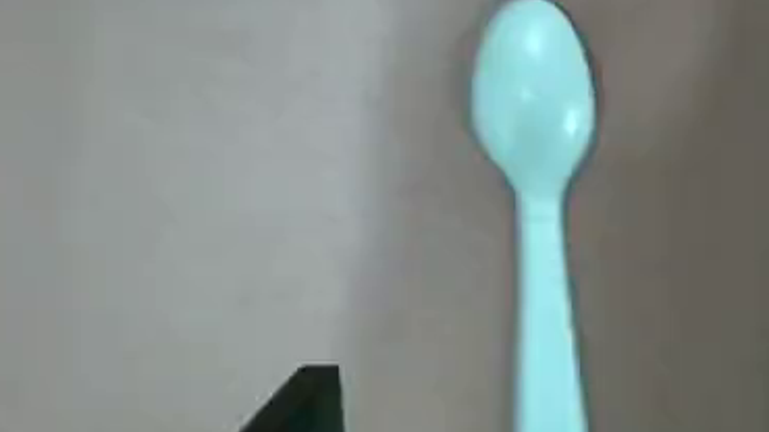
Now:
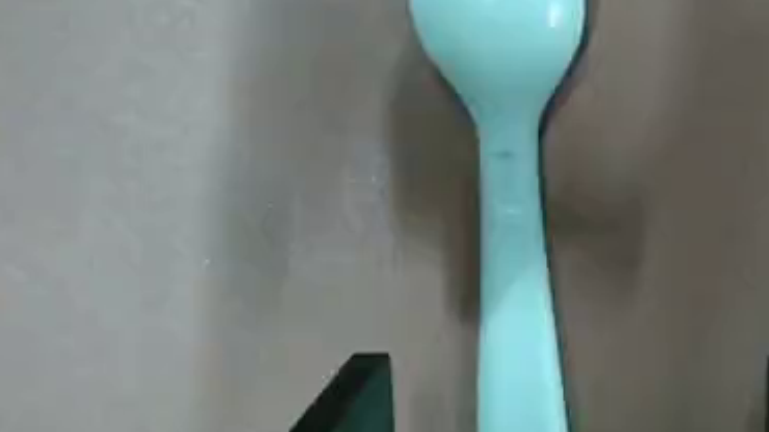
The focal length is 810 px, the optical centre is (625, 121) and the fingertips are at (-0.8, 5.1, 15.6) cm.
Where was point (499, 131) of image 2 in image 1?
[532, 202]
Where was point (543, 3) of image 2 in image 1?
[563, 109]
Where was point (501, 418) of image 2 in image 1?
[532, 412]
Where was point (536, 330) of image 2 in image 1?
[561, 348]
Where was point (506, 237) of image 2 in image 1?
[538, 279]
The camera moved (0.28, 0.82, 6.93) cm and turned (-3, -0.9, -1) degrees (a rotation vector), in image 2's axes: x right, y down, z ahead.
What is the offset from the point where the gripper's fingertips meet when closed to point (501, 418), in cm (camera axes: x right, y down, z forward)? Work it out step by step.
Match in image 1: (532, 412)
Lens distortion: small
With the camera's turn undone = (532, 412) rotated by (3, 0.9, 1) degrees = (542, 363)
Shift in y = 363 - 418 = -55 px
Pixels from centre = 363 - 121 = 242 px
Depth = (focal length * move down - pixels from centre * move ahead) / shift = (810 * 0.82 - 242 * 6.93) / (-55) = (664.2 - 1677.06) / (-55) = -1012.86 / (-55) = 18.4 cm
Right of the camera = (x - centre x) * depth / focal length = (501 - 625) * 18.4 / 810 = -2.8 cm
Down from the camera = (y - centre y) * depth / focal length = (418 - 121) * 18.4 / 810 = 6.7 cm
Offset = (right, down, depth) - fingertips = (-2.8, 6.7, 18.4) - (-0.8, 5.1, 15.6) = (-2.0, 1.6, 2.8) cm
Between the fingers? no
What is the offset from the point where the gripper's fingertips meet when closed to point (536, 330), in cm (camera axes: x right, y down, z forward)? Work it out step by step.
Match in image 1: (561, 348)
Lens distortion: small
With the camera's turn undone = (561, 348) rotated by (3, 0.9, 1) degrees = (571, 302)
Shift in x = 571 - 536 = 35 px
Pixels from centre = 571 - 625 = -54 px
Depth = (focal length * move right - pixels from centre * move ahead) / shift = (810 * 0.28 - (-54) * 6.93) / 35 = (226.8 - (-374.22)) / 35 = 601.02 / 35 = 17.2 cm
Right of the camera = (x - centre x) * depth / focal length = (536 - 625) * 17.2 / 810 = -1.9 cm
Down from the camera = (y - centre y) * depth / focal length = (330 - 121) * 17.2 / 810 = 4.4 cm
Offset = (right, down, depth) - fingertips = (-1.9, 4.4, 17.2) - (-0.8, 5.1, 15.6) = (-1.1, -0.7, 1.6) cm
Between the fingers? no
